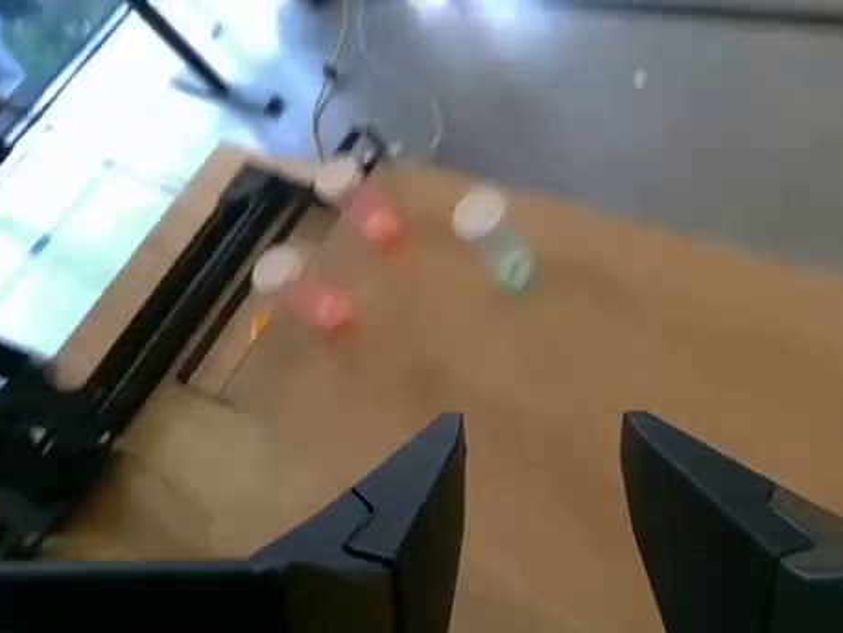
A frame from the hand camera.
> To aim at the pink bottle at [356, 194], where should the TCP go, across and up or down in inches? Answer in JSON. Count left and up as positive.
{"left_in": 3.7, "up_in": 0.3}
